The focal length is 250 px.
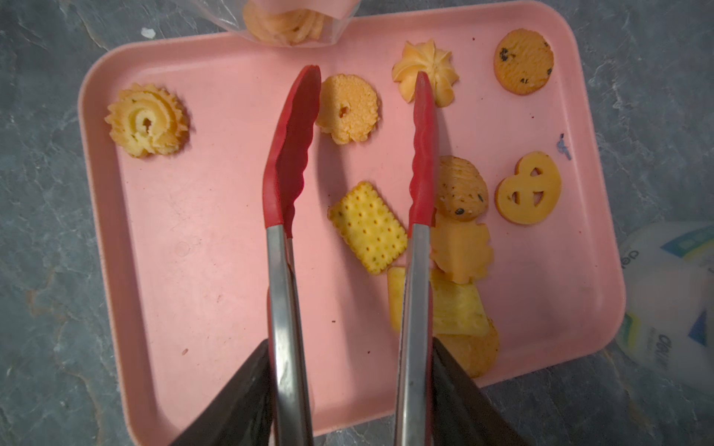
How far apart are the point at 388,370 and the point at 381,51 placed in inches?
7.56

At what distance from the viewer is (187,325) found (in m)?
0.146

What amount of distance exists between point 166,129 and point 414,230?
0.483 ft

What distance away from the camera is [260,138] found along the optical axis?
0.155 metres

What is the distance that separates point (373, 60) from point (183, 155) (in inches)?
5.17

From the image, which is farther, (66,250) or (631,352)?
(631,352)

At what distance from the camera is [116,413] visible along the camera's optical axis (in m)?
0.142

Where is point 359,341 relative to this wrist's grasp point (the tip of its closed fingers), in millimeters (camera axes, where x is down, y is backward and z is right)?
(22, -61, 4)

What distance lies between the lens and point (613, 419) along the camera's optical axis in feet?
0.577

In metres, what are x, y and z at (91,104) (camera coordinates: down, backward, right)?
(-0.058, -0.139, -0.145)

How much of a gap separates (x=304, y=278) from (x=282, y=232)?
0.241ft

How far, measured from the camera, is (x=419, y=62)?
15.7cm

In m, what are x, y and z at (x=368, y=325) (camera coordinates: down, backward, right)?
(0.064, -0.157, 0.011)

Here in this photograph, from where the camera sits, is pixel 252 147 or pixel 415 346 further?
pixel 252 147

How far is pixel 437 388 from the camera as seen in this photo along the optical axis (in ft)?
0.224

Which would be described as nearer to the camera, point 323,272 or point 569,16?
point 323,272

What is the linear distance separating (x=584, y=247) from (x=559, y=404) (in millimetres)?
103

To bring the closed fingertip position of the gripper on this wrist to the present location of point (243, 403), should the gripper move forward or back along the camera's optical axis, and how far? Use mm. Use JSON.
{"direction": "back", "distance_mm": 37}

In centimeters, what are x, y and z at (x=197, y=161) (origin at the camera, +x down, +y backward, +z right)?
(-3.1, -15.1, -9.3)

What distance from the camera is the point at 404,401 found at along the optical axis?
68 millimetres

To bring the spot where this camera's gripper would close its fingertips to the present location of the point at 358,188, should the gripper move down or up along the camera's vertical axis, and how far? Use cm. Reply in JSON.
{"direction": "up", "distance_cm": 6.6}

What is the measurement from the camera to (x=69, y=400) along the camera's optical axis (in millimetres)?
140

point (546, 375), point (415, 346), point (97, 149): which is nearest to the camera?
point (415, 346)

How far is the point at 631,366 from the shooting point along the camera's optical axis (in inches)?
7.04

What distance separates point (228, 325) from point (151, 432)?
63 mm

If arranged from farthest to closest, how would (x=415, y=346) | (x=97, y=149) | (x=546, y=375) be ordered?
(x=546, y=375) → (x=97, y=149) → (x=415, y=346)

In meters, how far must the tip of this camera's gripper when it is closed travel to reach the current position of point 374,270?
0.059
